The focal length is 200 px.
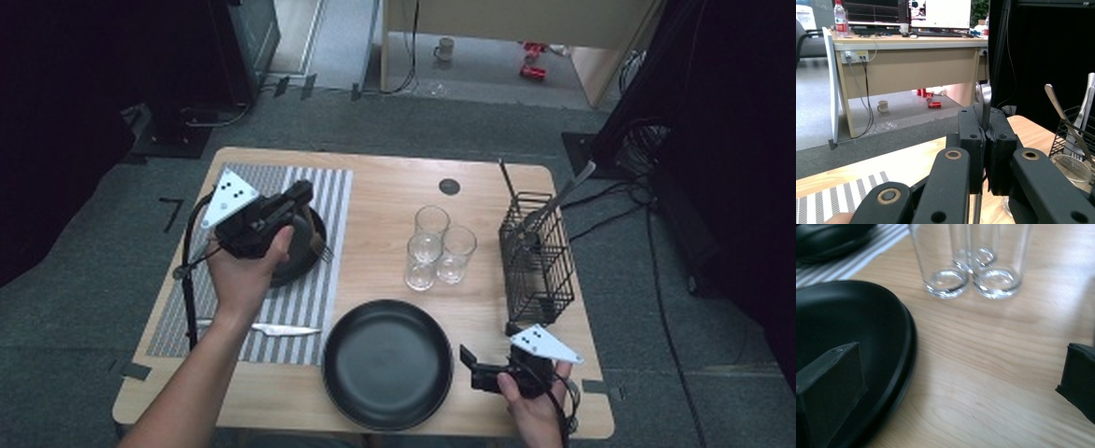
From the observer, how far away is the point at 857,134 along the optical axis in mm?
1696

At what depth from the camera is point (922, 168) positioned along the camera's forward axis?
454 millimetres

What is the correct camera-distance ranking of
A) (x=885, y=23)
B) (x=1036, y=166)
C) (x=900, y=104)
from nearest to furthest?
(x=1036, y=166)
(x=885, y=23)
(x=900, y=104)

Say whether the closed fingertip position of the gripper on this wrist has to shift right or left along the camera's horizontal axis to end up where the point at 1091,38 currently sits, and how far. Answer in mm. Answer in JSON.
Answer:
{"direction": "right", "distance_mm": 772}

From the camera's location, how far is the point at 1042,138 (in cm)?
57.4

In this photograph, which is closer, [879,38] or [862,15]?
[879,38]

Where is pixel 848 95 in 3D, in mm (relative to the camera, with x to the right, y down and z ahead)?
(-692, -118, 1513)

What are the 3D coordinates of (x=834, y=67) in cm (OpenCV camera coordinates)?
(-73.6, -29.7, 140.9)

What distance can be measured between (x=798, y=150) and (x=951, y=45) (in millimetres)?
1398

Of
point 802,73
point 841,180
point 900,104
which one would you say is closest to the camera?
point 841,180

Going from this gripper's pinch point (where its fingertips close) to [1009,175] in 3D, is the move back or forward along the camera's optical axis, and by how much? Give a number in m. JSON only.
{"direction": "back", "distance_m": 0.033}

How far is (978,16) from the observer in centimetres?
219.2

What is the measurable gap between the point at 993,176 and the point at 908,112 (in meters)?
2.052

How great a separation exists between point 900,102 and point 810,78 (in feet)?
4.747

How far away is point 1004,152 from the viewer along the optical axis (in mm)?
78

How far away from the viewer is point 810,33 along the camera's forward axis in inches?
119.63

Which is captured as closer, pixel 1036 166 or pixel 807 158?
pixel 1036 166

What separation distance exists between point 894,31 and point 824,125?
1.009 m

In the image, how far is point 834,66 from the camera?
4.595 ft

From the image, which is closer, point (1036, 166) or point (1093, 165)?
point (1036, 166)

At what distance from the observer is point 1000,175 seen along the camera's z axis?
8.1 centimetres

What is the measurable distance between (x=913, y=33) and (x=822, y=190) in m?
1.627

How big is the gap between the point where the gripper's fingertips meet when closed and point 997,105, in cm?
167.0

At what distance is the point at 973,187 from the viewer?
8.4 cm

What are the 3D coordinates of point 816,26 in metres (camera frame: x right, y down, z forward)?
(-2.098, -1.395, 3.451)

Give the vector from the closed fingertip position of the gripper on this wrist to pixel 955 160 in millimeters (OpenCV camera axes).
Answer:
(-15, 9, -44)

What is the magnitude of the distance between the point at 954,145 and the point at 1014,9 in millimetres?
1551
